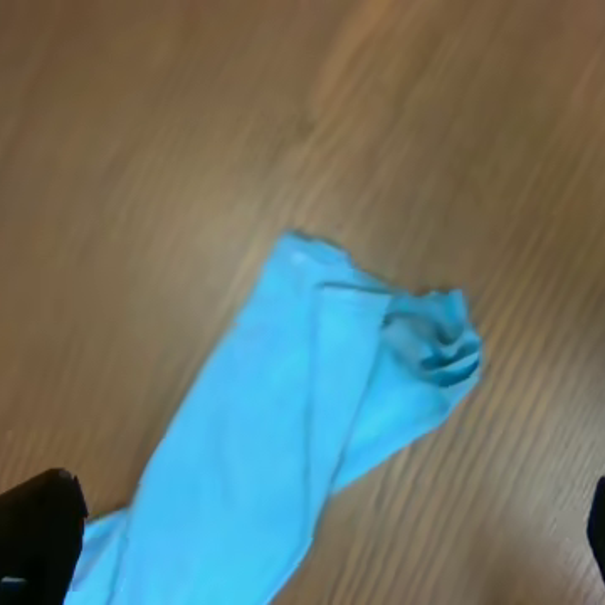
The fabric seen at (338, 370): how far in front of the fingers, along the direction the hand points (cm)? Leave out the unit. 24.7
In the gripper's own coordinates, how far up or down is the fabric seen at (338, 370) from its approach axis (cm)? down: 12.7
